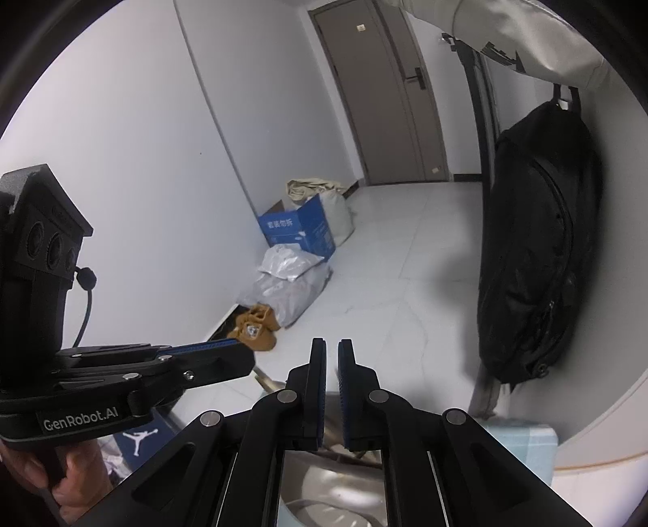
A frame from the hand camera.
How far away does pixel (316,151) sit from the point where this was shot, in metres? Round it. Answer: Looking through the camera, pixel (316,151) is about 1.76 metres away.
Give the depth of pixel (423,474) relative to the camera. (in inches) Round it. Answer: Pixel (423,474) has a depth from the camera of 2 inches.
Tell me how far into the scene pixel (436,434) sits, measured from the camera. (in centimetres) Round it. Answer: Pixel (436,434) lies at roughly 6 centimetres from the camera.
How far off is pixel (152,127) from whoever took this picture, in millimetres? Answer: The estimated depth of pixel (152,127) from the camera is 711 millimetres.
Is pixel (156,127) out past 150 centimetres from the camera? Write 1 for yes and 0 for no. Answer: 0
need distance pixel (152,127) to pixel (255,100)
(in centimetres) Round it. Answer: The Euclidean distance from pixel (152,127) to pixel (255,100) measures 72 centimetres.
